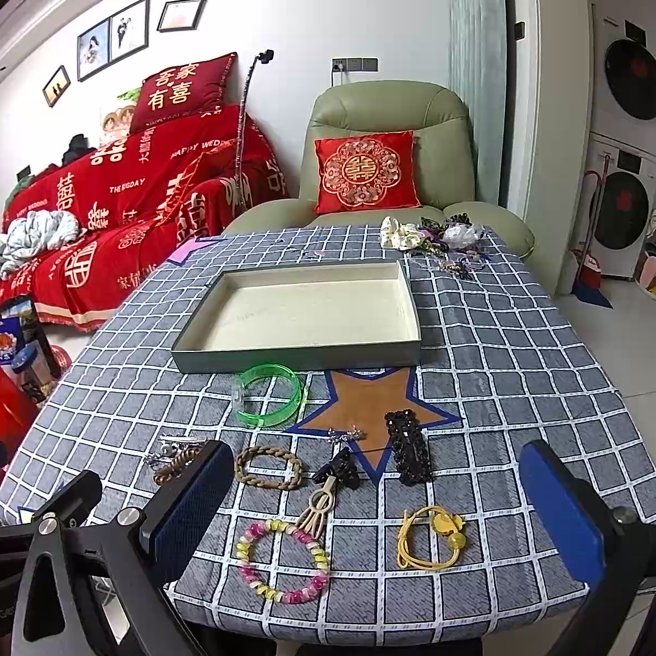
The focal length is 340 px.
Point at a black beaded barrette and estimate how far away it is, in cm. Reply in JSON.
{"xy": [406, 437], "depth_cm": 29.4}
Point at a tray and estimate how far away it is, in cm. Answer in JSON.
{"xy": [321, 315], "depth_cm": 44.8}
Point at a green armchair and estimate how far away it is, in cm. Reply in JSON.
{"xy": [363, 107], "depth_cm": 124.4}
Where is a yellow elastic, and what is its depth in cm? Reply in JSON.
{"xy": [446, 524], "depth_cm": 22.7}
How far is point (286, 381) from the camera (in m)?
0.358
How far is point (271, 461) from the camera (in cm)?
27.8
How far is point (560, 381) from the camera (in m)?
0.347
